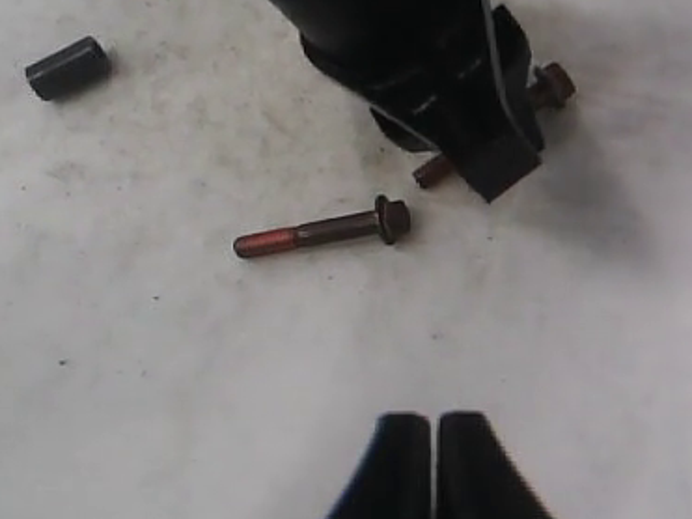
**distance camera the point at (41,448)
A: 386 millimeters
B: 689 millimeters**
A

**depth from camera for the point at (230,2)
A: 1719 millimeters
B: 862 millimeters
C: 432 millimeters**
C

**Depth estimate for the point at (370,157), please.
A: 384 millimeters
B: 267 millimeters**
A

**Tell me how much more distant the point at (73,193) is than the point at (642,116).
A: 72 millimeters
B: 134 millimeters
C: 249 millimeters
D: 463 millimeters**
A

**I'd like the distance from the camera to the point at (99,351).
A: 260 millimeters
B: 393 millimeters
C: 171 millimeters**
B

**Need depth of the point at (672,98) from the camera.
A: 350 millimeters
B: 173 millimeters**
A

**Using depth, how far is the point at (73,193) from the point at (230,2)?
A: 113 millimeters
B: 62 millimeters**
A

